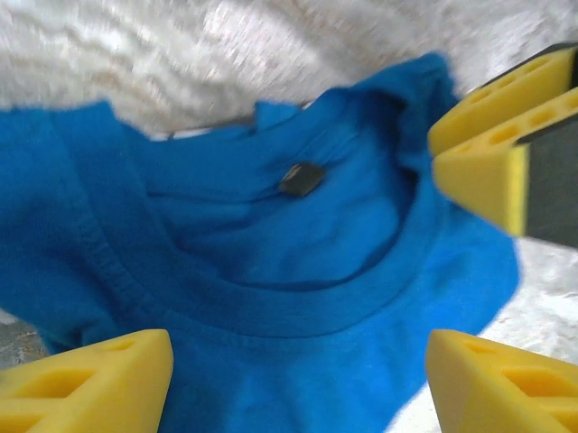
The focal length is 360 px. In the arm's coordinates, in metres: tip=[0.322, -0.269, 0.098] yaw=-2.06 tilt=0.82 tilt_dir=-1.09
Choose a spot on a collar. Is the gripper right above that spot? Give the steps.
Collar: pixel (298, 308)
Going straight down, the gripper lands at: (255, 338)
Offset right in the image: about 0.015 m
Offset up in the image: about 0.009 m
Image right, in the arm's axes = (cos(yaw), sin(yaw)) = (cos(-2.06), sin(-2.06)) = (-0.470, -0.883)
Image up, in the arm's axes = (-sin(yaw), cos(yaw)) = (0.883, -0.470)
Move = offset right * image right + offset up * image up = 0.015 * (-0.470, -0.883) + 0.009 * (0.883, -0.470) = (0.001, -0.017) m
Goal = tip + move = (0.322, -0.269) + (0.001, -0.017) = (0.323, -0.286) m
Distance to move = sqrt(0.001^2 + (-0.017)^2) = 0.017 m
Lined up (within 0.02 m)? 0.017 < 0.02, so yes
